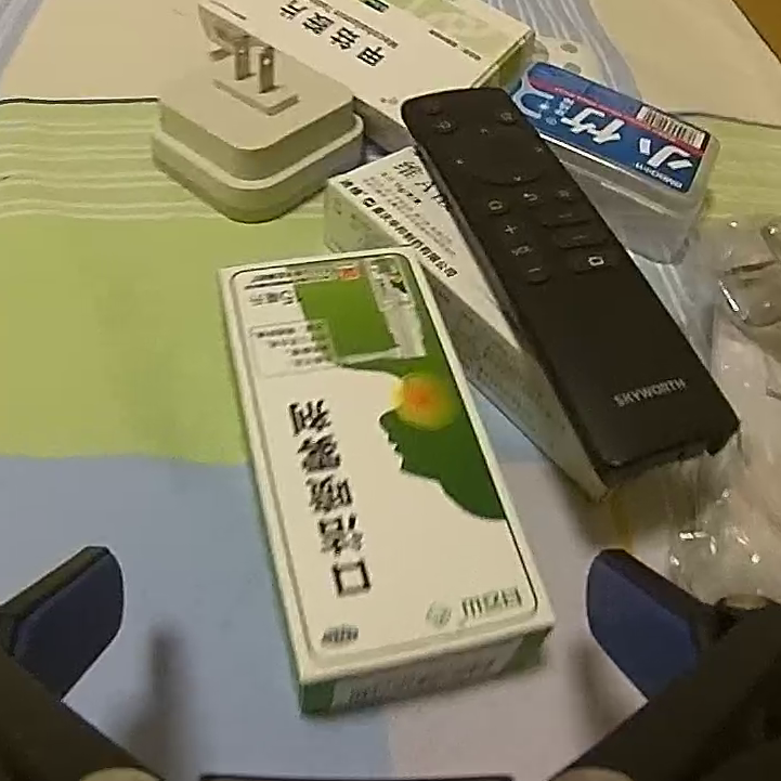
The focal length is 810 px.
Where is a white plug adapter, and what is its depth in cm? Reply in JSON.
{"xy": [256, 139], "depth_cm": 25.7}
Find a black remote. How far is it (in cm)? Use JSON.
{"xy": [561, 278], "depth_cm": 20.6}
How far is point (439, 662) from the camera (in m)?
0.160
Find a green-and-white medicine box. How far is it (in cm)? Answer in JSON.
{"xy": [388, 464], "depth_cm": 18.0}
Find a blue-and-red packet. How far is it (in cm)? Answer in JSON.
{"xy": [626, 139], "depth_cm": 26.6}
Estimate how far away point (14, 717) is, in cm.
6.9
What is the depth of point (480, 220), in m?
0.221
